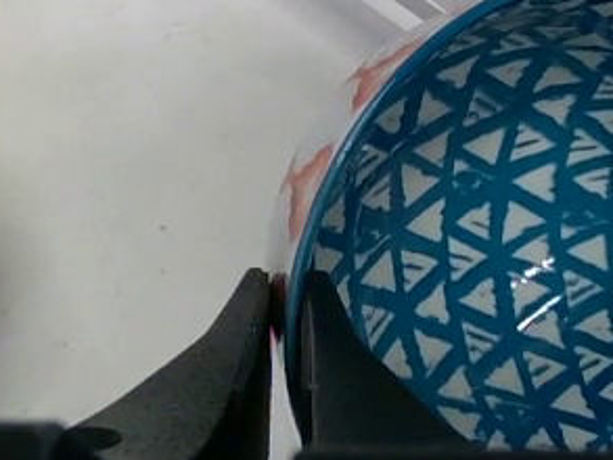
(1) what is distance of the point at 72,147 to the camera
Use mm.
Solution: Relative to the camera, the point at 72,147 sits at a depth of 427 millimeters.
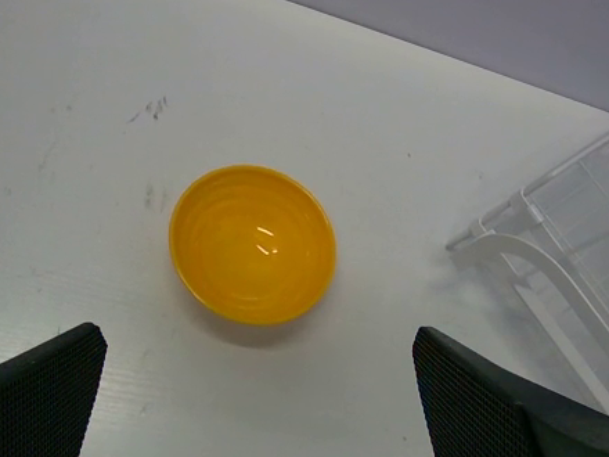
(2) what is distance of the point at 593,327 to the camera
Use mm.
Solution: Relative to the camera, the point at 593,327 sits at a depth of 394 millimeters.
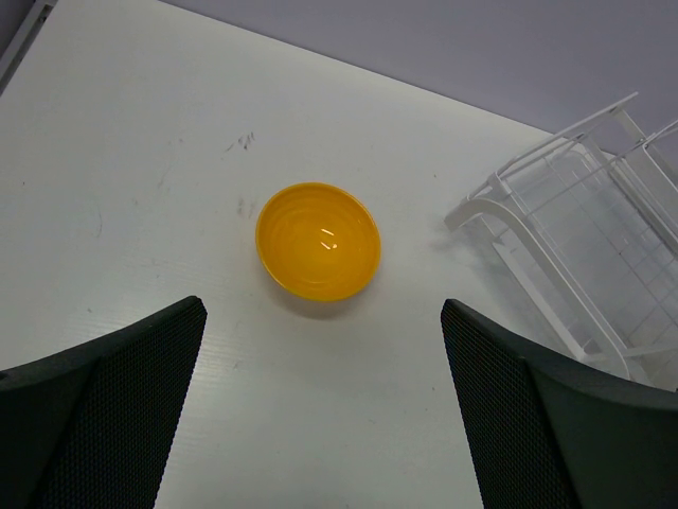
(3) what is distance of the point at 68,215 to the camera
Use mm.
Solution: Relative to the camera, the point at 68,215 sits at a depth of 397 millimeters.
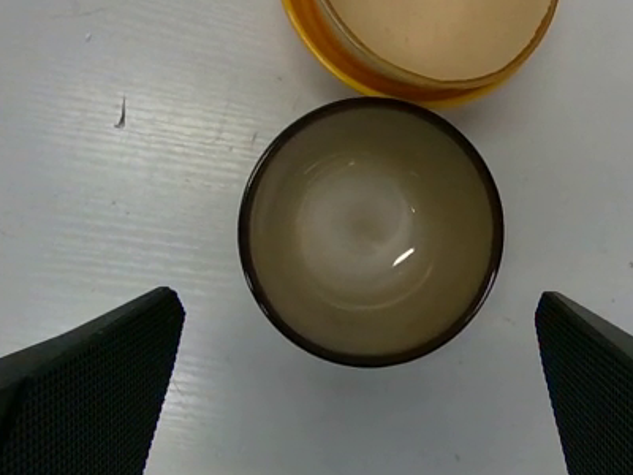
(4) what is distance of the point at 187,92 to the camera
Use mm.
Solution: Relative to the camera, the point at 187,92 sits at a depth of 307 millimeters.
